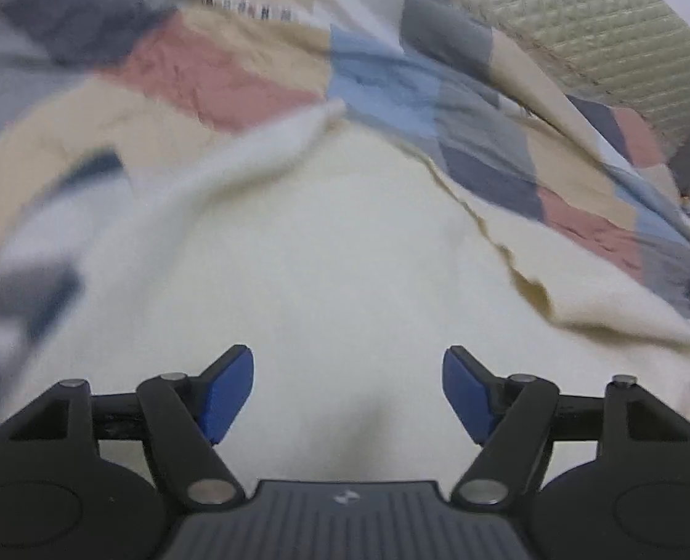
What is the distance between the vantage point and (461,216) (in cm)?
39.0

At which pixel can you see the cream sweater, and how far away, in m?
(326,256), 0.294 m

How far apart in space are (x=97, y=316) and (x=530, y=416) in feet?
0.662

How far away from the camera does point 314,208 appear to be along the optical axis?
31.8cm

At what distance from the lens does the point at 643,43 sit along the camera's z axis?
3.411ft

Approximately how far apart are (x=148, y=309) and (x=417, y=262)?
0.596 ft

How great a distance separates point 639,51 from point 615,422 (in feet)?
4.829

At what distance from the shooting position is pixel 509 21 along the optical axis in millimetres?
1047

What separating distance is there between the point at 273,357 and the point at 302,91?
0.434 metres

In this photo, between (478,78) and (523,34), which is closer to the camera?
(478,78)

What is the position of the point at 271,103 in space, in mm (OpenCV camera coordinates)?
(-86, -205, 507)

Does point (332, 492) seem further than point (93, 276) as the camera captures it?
No

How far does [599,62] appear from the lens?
1.095 metres

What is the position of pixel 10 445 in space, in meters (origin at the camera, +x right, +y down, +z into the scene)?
(-0.059, 0.030, 0.062)

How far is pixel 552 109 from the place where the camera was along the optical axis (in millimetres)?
739

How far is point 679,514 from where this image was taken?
0.047 meters

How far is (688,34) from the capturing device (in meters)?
0.999

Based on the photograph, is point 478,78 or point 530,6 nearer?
point 478,78
